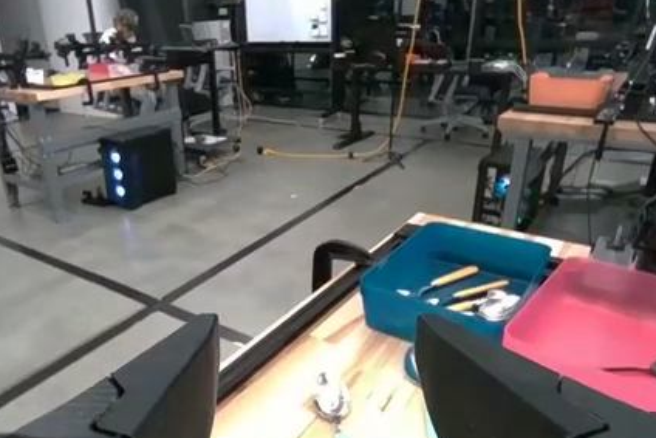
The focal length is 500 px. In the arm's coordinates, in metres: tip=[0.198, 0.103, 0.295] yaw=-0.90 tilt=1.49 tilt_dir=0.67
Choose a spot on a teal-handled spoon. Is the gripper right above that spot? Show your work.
Teal-handled spoon: at (330, 393)
Going straight down, the gripper lands: below the image
Offset right in the image ≈ 0.045 m
Offset up in the image ≈ 0.325 m
Image right, in the arm's axes = (cos(yaw), sin(yaw)) = (cos(-0.90), sin(-0.90)) = (0.622, -0.783)
Image up, in the arm's axes = (-sin(yaw), cos(yaw)) = (0.783, 0.622)
Move = offset right * image right + offset up * image up = 0.045 * (0.622, -0.783) + 0.325 * (0.783, 0.622) = (0.282, 0.167) m
Target = tip + move = (0.198, 0.103) + (0.282, 0.167) = (0.480, 0.270) m
Length of the move = sqrt(0.282^2 + 0.167^2) = 0.328 m
Lined up (within 0.02 m)? 0.328 >= 0.02, so no
